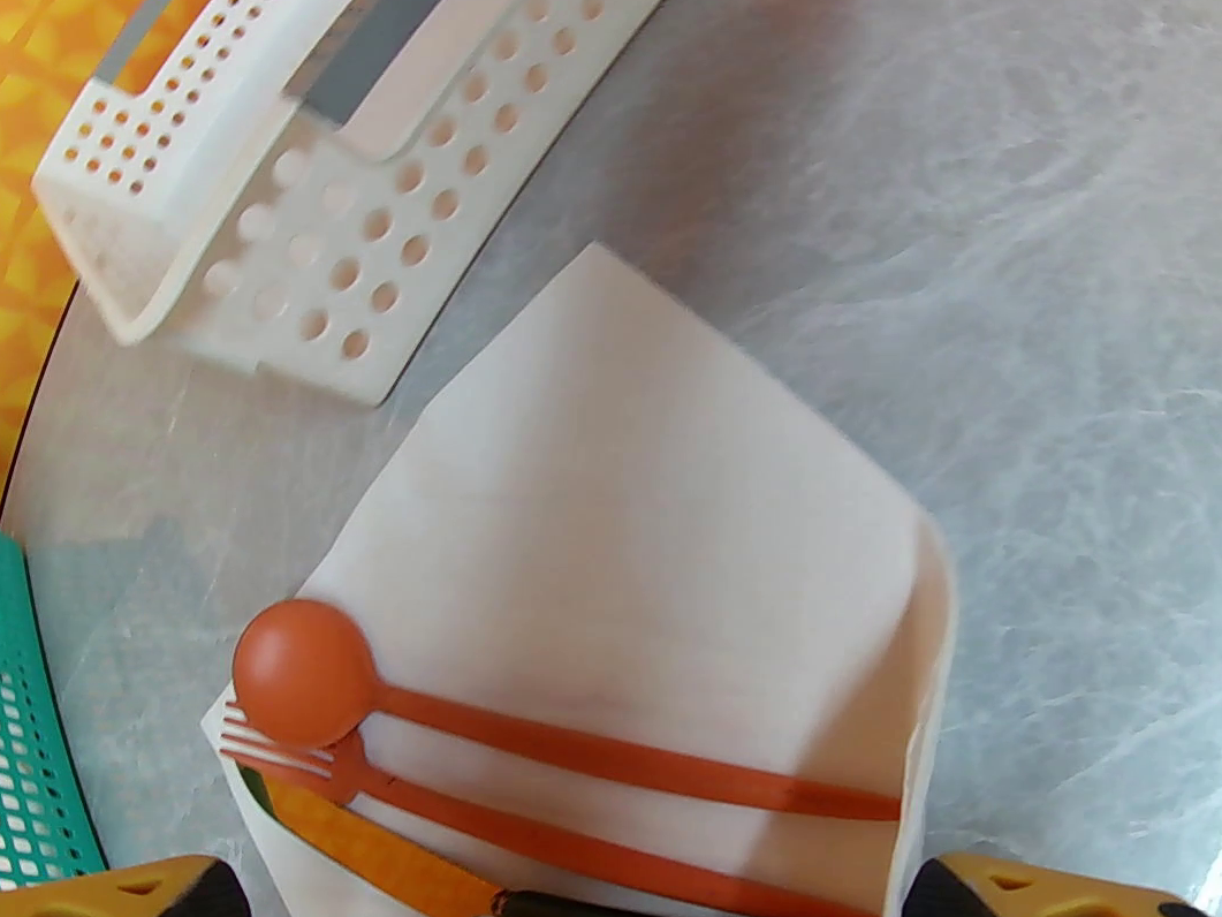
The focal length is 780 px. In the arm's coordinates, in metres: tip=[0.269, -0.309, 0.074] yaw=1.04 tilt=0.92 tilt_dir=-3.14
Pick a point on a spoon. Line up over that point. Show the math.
Spoon: at (304, 671)
Where the gripper would land: (696, 821)
Offset right in the image ≈ -0.100 m
Offset up in the image ≈ 0.034 m
Image right, in the arm's axes = (cos(yaw), sin(yaw)) = (cos(1.04), sin(1.04)) = (0.506, 0.862)
Image up, in the arm's axes = (-sin(yaw), cos(yaw)) = (-0.862, 0.506)
Move = offset right × image right + offset up × image up = -0.100 × (0.506, 0.862) + 0.034 × (-0.862, 0.506) = (-0.080, -0.069) m
New position = tip + move = (0.269, -0.309) + (-0.080, -0.069) = (0.189, -0.378) m
Length of the move = √((-0.080)² + (-0.069)²) = 0.106 m
Lined up before the move (within 0.02 m)? 0.106 ≥ 0.02, so no
